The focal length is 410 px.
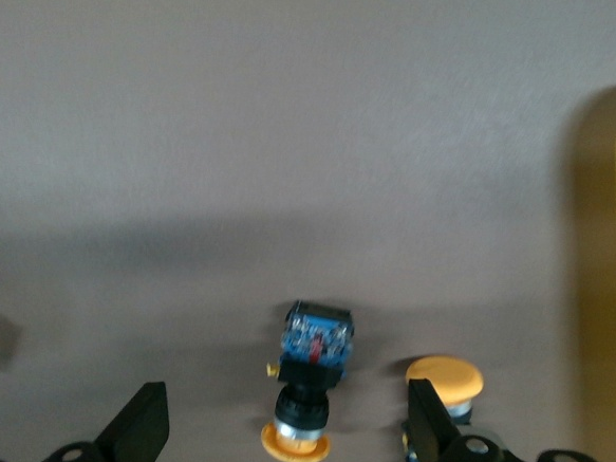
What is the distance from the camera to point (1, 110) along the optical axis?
0.762 feet

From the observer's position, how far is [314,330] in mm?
206

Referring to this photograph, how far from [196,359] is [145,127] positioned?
0.137 m

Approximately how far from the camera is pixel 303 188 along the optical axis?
227mm

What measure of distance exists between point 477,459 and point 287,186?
0.162 metres

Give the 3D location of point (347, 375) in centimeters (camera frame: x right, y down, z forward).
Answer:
(2.3, 8.5, 23.7)

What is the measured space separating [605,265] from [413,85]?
0.464 feet

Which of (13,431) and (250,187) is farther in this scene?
(13,431)

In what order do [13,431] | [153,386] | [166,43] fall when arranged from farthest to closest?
[13,431], [166,43], [153,386]

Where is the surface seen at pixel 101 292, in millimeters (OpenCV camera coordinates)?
(-121, 36, 240)

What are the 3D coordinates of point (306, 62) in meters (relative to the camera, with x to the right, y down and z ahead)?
(-0.001, -0.090, 0.219)

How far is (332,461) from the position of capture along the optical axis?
24.2 centimetres

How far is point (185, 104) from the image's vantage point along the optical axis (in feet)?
0.741

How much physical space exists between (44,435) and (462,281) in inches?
10.58

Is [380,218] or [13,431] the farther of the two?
[13,431]

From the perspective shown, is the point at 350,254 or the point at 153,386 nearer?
the point at 153,386

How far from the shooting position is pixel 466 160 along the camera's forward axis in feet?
0.718

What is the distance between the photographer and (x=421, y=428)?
0.128 meters

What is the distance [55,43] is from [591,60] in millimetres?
286

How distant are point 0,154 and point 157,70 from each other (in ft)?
0.341

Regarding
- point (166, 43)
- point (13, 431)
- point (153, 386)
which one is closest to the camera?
point (153, 386)

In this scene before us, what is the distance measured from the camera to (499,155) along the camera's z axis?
0.217 metres

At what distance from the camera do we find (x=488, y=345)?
0.229 metres
